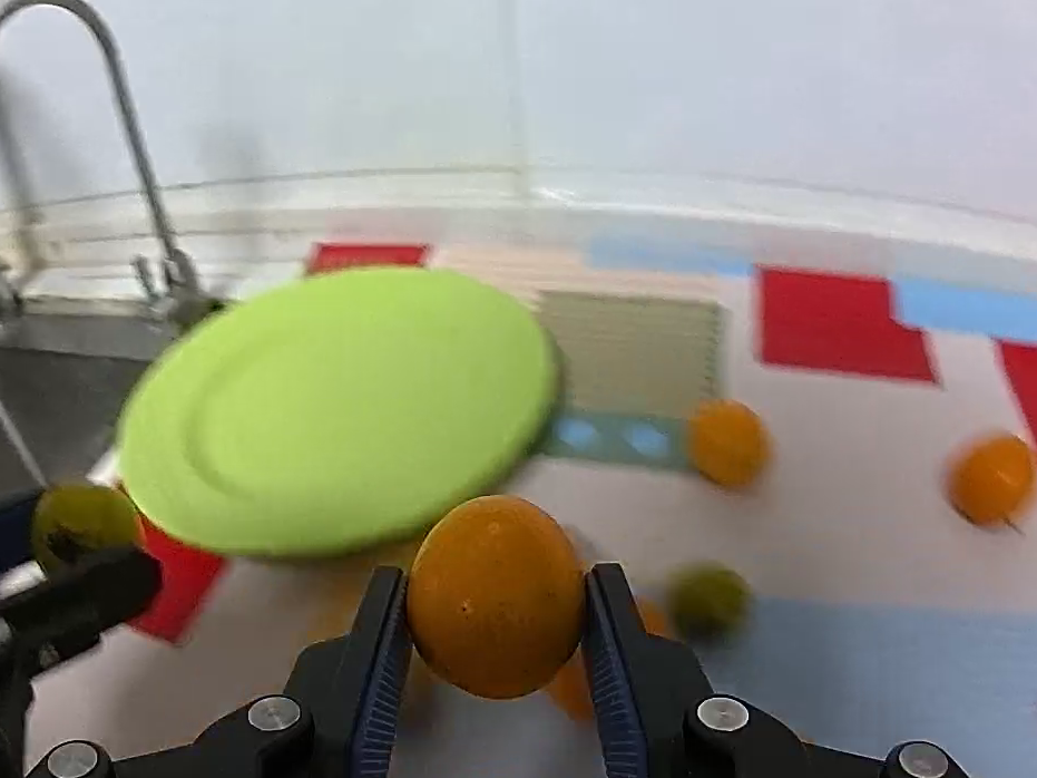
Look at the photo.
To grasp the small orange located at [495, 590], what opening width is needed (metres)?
0.028 m.

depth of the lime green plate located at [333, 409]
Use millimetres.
337 mm.

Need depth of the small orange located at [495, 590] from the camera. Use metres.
0.101 m.

